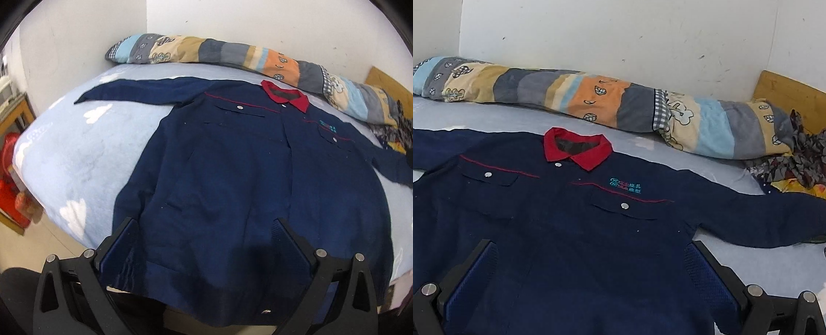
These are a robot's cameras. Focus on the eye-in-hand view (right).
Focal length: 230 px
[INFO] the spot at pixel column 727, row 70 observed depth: 46.8 in
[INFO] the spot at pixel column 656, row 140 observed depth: 29.4 in
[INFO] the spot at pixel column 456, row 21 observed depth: 36.9 in
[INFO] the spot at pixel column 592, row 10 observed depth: 41.0 in
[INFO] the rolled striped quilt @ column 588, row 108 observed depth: 29.0 in
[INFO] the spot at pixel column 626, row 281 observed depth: 9.1 in
